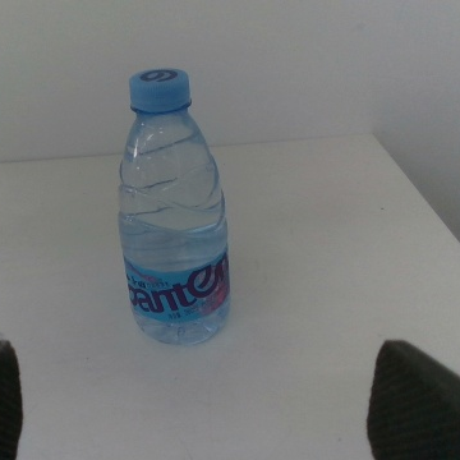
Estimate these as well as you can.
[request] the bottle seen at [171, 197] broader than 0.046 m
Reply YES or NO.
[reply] YES
